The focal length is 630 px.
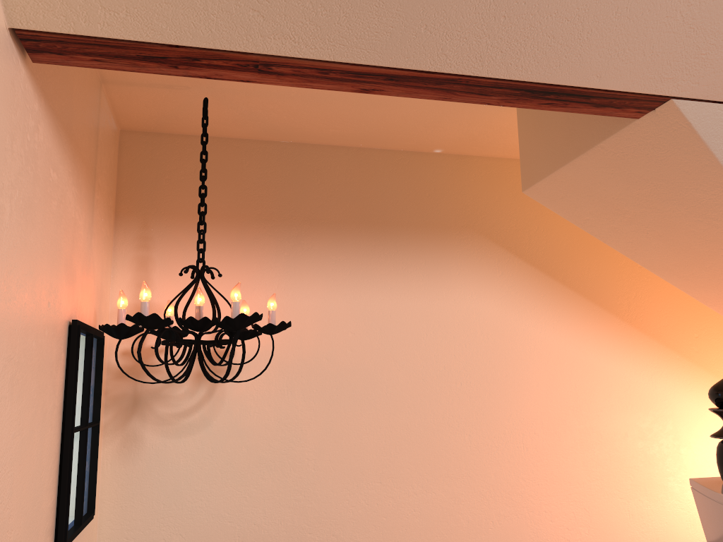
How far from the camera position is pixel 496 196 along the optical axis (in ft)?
9.60

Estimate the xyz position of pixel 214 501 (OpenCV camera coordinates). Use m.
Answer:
(-0.57, 0.80, 2.44)

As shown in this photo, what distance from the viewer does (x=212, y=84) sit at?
7.32ft

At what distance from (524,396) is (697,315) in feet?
3.33

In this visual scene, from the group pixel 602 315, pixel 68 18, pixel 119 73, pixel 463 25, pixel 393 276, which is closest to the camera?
pixel 68 18

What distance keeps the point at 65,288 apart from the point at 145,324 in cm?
24

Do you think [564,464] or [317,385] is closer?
[317,385]

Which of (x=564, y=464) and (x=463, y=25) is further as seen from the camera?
(x=564, y=464)

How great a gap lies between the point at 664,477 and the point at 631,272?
97 centimetres

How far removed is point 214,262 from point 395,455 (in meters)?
1.10

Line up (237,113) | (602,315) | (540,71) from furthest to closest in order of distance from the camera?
(602,315) > (237,113) > (540,71)

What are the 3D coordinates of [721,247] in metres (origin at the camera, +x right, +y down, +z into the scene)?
(1.17, -0.16, 2.03)

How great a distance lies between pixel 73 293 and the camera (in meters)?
1.85

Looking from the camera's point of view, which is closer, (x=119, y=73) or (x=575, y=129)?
(x=575, y=129)

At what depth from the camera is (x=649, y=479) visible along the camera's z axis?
2.87 metres

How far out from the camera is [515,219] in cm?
292

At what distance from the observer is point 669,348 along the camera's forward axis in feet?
9.81

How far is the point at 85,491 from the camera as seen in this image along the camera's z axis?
82.1 inches

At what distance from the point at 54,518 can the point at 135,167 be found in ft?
4.71

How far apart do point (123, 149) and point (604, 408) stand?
2391mm

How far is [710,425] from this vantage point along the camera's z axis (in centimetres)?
298

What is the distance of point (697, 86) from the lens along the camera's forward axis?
156 cm

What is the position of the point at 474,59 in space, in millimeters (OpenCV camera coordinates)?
(258, -539, 1427)
